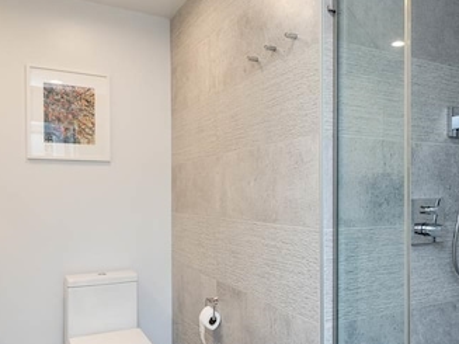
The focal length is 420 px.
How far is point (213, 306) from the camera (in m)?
2.28
